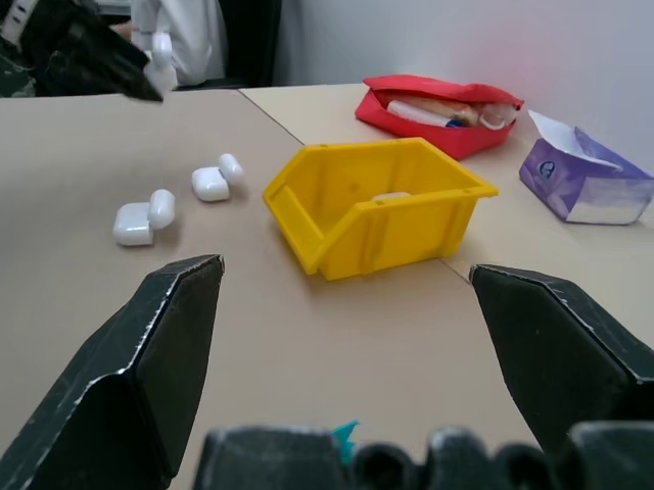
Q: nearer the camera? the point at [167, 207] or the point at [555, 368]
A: The closer one is the point at [555, 368].
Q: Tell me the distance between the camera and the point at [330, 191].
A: Roughly 0.396 m from the viewpoint.
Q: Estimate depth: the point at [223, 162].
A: It's 0.416 m away.
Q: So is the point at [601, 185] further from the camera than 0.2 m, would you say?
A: yes
